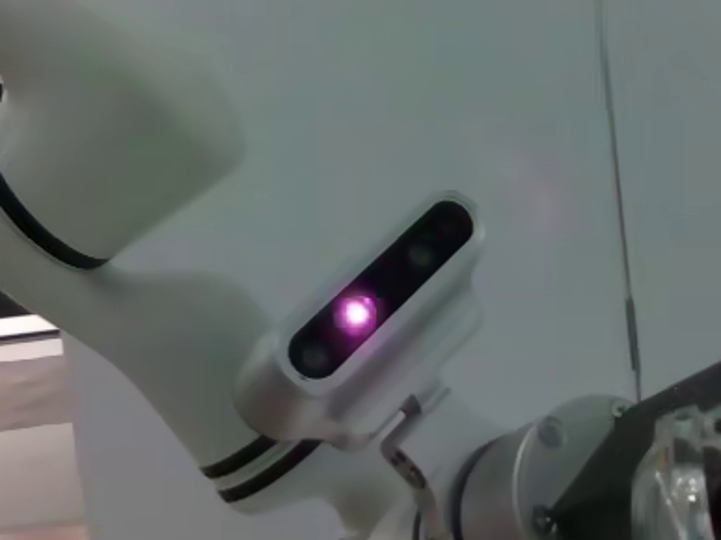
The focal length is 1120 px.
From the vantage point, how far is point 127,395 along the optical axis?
74.5 cm

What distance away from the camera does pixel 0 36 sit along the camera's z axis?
0.378m

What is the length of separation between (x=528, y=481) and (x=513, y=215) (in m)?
0.336

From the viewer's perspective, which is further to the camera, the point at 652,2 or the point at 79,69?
the point at 652,2

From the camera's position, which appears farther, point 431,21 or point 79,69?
point 431,21

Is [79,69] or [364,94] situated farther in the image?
[364,94]

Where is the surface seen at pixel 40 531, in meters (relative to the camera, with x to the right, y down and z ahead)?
(-0.911, 0.746, 3.385)

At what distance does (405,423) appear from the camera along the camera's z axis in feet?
1.354

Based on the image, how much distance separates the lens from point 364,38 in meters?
0.696

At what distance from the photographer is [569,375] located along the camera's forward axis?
0.704 meters

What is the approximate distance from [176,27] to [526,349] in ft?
0.979

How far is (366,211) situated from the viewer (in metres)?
0.708

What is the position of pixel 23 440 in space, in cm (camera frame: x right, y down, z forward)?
(-120.5, 60.8, 423.3)

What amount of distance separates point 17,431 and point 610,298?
4040 millimetres

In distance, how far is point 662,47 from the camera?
0.672 m

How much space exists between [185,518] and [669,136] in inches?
15.44

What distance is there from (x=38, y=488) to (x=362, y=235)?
10.565 ft

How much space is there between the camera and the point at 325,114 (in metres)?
0.705

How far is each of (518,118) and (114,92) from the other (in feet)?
1.172

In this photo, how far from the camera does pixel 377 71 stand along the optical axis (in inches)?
27.45

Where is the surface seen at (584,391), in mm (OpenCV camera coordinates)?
(140, 77, 704)
